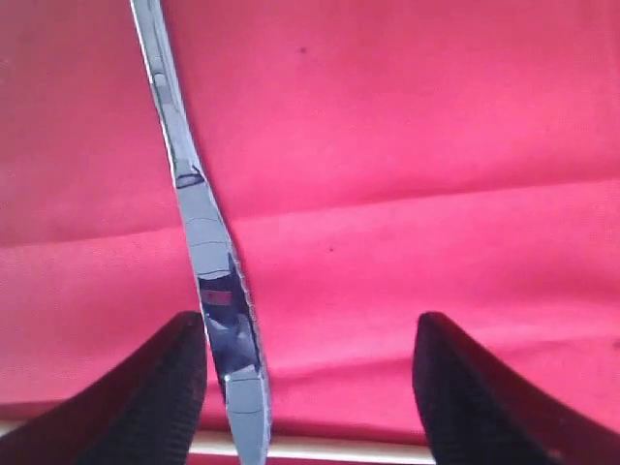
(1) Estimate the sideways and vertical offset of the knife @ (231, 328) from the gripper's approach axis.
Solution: It's 27 mm to the left and 21 mm down.
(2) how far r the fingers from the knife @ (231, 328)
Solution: Distance is 52 mm.
